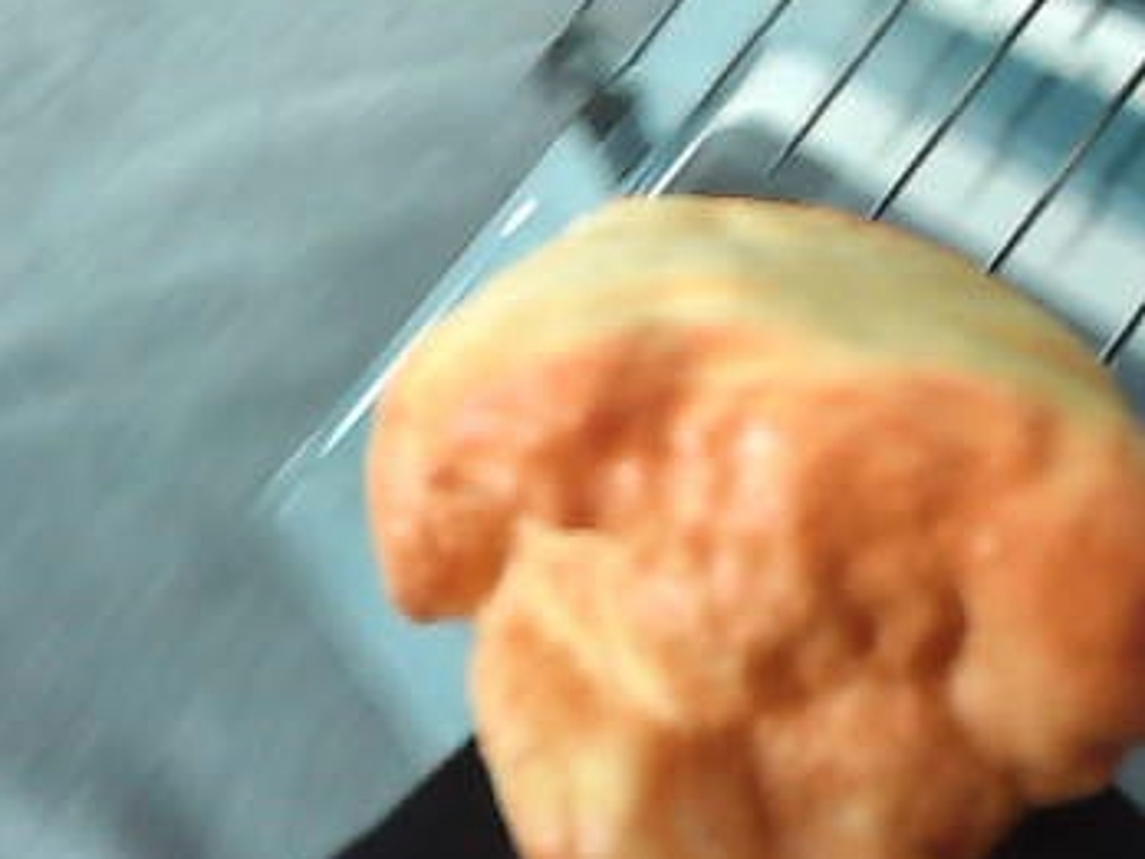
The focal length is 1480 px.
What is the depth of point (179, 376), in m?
0.42
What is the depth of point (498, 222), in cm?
38.3
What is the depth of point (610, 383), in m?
0.08
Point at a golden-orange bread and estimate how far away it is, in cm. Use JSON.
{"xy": [817, 547], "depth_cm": 7.4}
